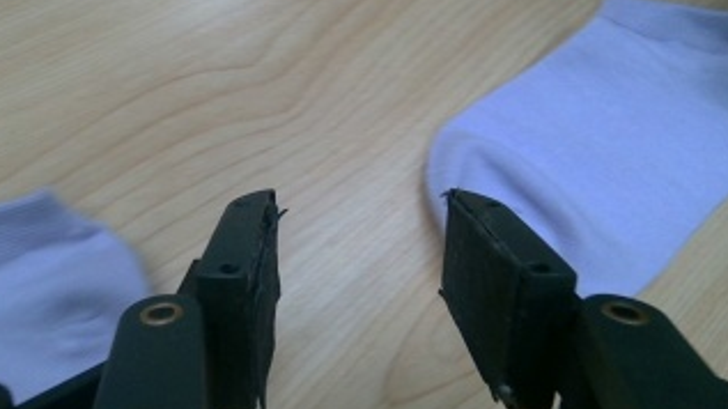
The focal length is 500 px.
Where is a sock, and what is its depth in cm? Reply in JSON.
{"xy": [612, 143], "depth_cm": 18.2}
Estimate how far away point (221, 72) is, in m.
0.187
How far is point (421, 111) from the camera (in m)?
0.185
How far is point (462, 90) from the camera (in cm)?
19.2
